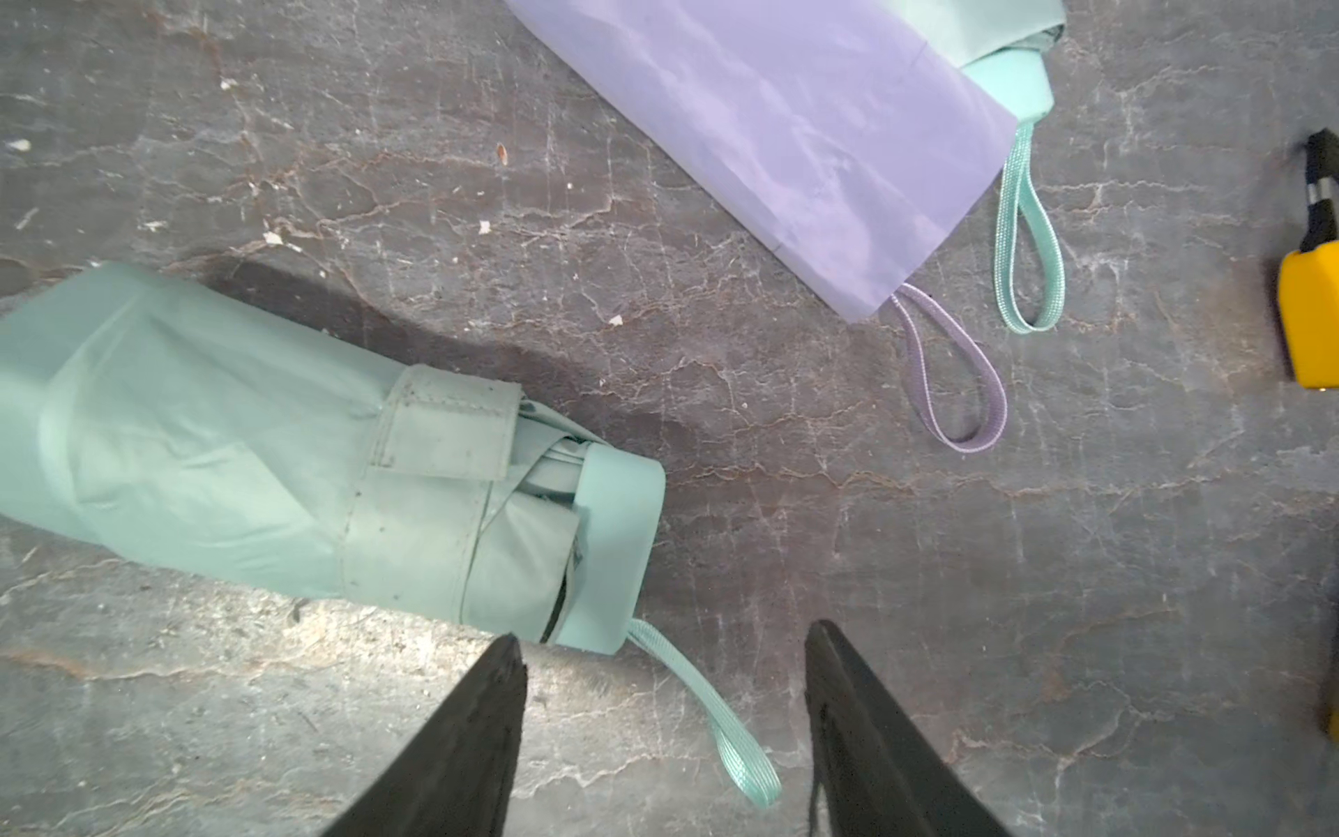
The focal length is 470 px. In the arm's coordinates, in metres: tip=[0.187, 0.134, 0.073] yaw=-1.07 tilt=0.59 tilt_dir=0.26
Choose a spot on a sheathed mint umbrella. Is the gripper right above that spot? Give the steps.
Sheathed mint umbrella: at (211, 440)
Spot straight below the gripper: (640, 615)
Error right in the picture ~ -0.099 m
Error up in the picture ~ 0.043 m
Picture right, in the arm's axes = (cos(yaw), sin(yaw)) = (cos(-1.07), sin(-1.07)) = (0.480, -0.877)
Picture up, in the arm's axes = (-sin(yaw), cos(yaw)) = (0.877, 0.480)
Move = error right * picture right + error up * picture up = -0.099 * (0.480, -0.877) + 0.043 * (0.877, 0.480) = (-0.010, 0.107) m
Target = tip + move = (0.187, 0.134) + (-0.010, 0.107) = (0.177, 0.241) m
Length of the move = sqrt((-0.010)**2 + 0.107**2) = 0.107 m
Lined up (within 0.02 m)? 0.107 >= 0.02, so no
